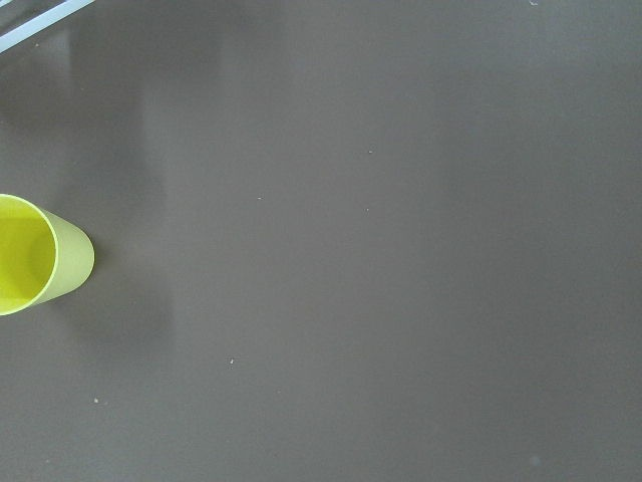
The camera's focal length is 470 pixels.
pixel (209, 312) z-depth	34 centimetres
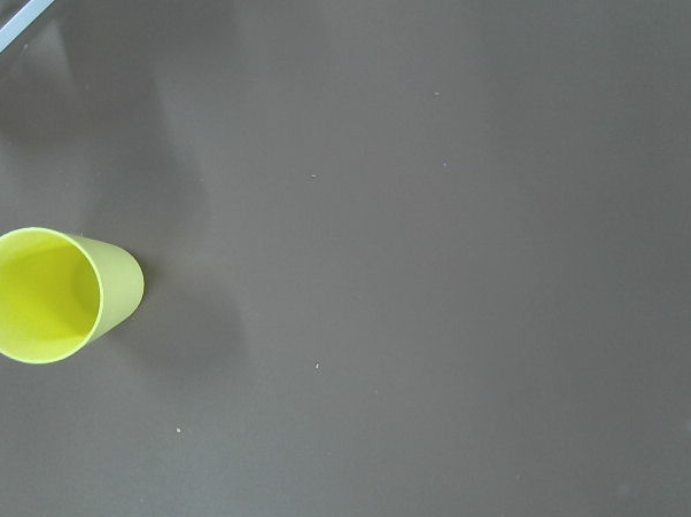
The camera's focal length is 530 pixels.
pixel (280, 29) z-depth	34 centimetres
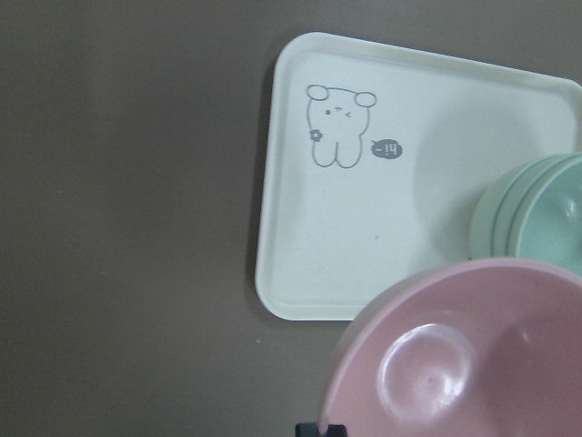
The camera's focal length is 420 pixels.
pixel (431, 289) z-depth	19 centimetres
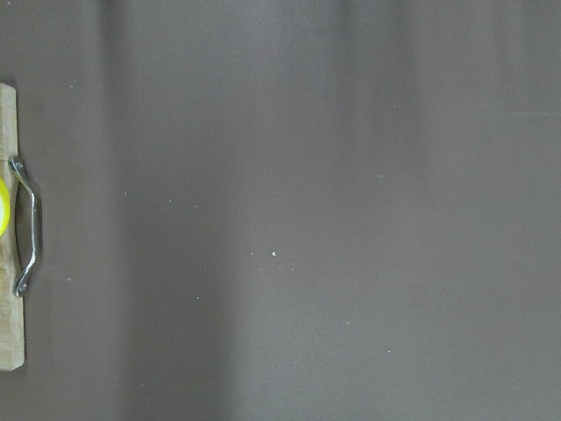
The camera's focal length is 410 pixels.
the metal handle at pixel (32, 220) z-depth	34 centimetres
